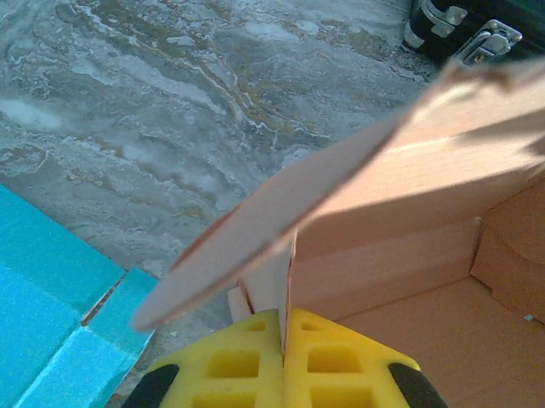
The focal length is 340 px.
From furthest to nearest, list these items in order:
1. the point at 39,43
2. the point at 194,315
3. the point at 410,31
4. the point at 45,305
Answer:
the point at 410,31, the point at 39,43, the point at 194,315, the point at 45,305

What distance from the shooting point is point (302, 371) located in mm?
61

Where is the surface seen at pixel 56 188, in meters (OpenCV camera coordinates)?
(-0.108, -0.008, 0.162)

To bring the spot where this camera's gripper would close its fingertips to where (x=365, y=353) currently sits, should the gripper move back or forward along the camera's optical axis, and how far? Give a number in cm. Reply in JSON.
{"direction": "back", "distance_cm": 2.6}

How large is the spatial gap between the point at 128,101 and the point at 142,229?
7.5 centimetres

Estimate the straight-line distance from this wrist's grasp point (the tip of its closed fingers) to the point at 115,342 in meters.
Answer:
0.078

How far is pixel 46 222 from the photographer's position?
0.145m

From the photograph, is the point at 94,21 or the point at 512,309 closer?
the point at 512,309

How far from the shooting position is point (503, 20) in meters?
0.218

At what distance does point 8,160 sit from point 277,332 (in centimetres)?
16.3

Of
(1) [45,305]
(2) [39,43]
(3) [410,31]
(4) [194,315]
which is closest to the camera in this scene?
(1) [45,305]

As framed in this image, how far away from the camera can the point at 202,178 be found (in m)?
0.183

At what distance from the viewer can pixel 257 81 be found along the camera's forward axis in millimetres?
215

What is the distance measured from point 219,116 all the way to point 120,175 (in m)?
0.065

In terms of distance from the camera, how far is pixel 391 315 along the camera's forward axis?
16.3cm

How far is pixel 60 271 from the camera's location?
134 mm

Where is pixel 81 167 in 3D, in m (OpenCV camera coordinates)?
(-0.099, -0.019, 0.168)

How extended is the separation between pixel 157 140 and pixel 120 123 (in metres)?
0.022

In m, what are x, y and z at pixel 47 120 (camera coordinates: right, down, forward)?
(-0.119, -0.044, 0.172)

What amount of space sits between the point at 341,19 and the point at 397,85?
0.068 meters

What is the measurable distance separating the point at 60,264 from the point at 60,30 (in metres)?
0.142

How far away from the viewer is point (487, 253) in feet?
0.547

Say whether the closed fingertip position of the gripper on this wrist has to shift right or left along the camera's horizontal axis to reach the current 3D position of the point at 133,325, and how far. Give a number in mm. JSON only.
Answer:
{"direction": "left", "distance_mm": 58}

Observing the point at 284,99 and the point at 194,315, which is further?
the point at 284,99

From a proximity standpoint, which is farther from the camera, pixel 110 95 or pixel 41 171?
pixel 110 95

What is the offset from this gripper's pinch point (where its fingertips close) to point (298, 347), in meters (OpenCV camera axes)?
(0.003, -0.005, -0.024)

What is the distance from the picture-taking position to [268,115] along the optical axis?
0.684 ft
